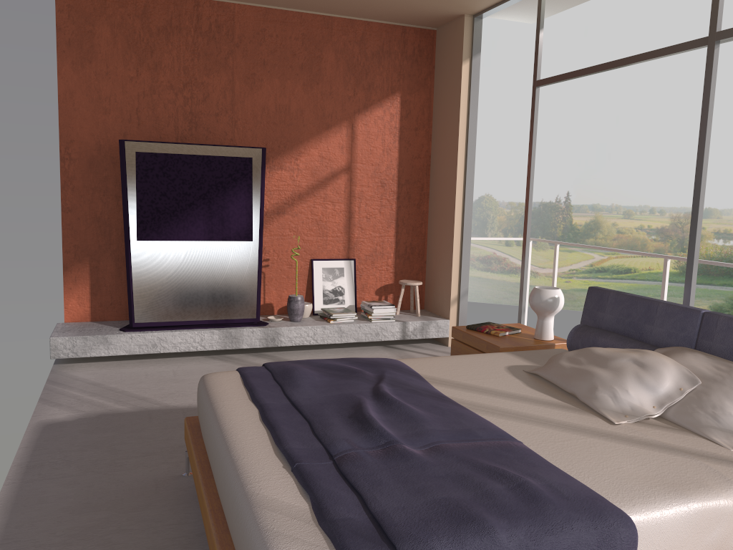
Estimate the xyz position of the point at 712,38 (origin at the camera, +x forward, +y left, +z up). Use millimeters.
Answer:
(3524, -1921, 1313)

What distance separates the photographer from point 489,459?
2.16 metres

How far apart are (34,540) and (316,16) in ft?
16.3

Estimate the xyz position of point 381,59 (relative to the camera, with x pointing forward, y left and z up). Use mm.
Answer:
(6269, -145, 2124)

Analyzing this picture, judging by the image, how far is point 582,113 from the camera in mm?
21373

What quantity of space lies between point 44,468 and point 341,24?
4.62 metres

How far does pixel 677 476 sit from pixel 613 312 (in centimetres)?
165

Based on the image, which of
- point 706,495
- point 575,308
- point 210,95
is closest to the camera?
point 706,495

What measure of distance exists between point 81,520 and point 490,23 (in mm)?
22264

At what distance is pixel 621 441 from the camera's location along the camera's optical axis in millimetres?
2426

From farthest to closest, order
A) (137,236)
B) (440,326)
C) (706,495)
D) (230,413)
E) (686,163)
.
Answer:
1. (686,163)
2. (440,326)
3. (137,236)
4. (230,413)
5. (706,495)

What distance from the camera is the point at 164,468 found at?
11.0 ft

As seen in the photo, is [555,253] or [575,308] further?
[575,308]

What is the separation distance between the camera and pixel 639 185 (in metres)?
21.0

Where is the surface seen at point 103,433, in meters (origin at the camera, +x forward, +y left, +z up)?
(3.81, 1.58, -0.95)

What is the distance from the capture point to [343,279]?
6.38 metres

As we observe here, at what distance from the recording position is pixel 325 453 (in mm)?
2190

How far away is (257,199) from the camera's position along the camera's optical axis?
5606 millimetres

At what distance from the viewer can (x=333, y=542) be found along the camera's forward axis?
1661 millimetres

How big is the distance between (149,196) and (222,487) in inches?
143

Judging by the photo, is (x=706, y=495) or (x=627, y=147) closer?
(x=706, y=495)

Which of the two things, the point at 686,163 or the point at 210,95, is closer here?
the point at 210,95

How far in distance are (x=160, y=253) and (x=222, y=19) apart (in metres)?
2.19
